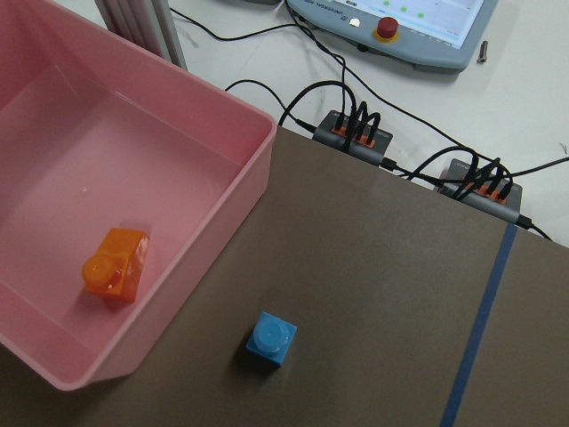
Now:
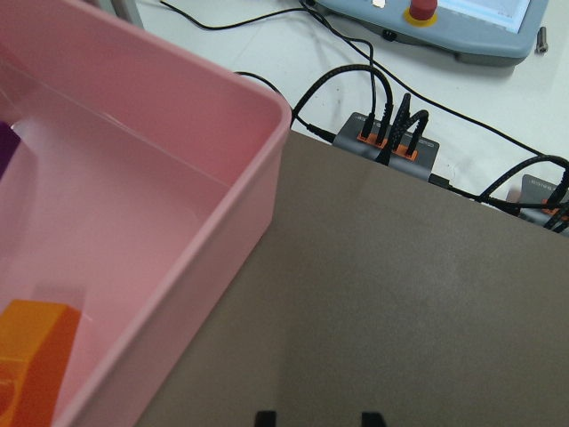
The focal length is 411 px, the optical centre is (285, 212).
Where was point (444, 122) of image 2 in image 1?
[399, 118]
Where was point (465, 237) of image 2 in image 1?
[390, 199]
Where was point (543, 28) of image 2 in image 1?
[485, 42]
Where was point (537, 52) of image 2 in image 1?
[478, 61]
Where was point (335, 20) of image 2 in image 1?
[321, 33]
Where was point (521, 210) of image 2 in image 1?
[444, 184]
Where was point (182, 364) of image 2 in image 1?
[212, 270]
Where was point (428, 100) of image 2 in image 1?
[387, 102]
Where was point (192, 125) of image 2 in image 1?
[218, 126]
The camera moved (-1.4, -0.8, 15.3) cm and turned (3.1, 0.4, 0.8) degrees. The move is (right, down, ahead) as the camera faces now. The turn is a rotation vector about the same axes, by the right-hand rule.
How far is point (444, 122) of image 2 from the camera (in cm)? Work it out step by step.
Match in image 1: (399, 118)
Lens distortion: small
Without the rotation = (399, 118) rotated by (-3.1, -0.4, -0.8) degrees = (394, 140)
Shift in x = 394 - 444 = -50 px
Pixels from centre = 394 - 285 = 109 px
Depth = (focal length · move right - pixels from centre · move ahead) / shift = (411 · (-1.4) - 109 · 15.3) / (-50) = (-575.4 - 1667.7) / (-50) = -2243.1 / (-50) = 44.9 cm
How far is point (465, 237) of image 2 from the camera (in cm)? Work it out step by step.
Match in image 1: (390, 199)
Lens distortion: small
Without the rotation = (390, 199) rotated by (-3.1, -0.4, -0.8) degrees = (387, 220)
Shift in x = 387 - 465 = -78 px
Pixels from centre = 387 - 285 = 102 px
Depth = (focal length · move right - pixels from centre · move ahead) / shift = (411 · (-1.4) - 102 · 15.3) / (-78) = (-575.4 - 1560.6) / (-78) = -2136 / (-78) = 27.4 cm
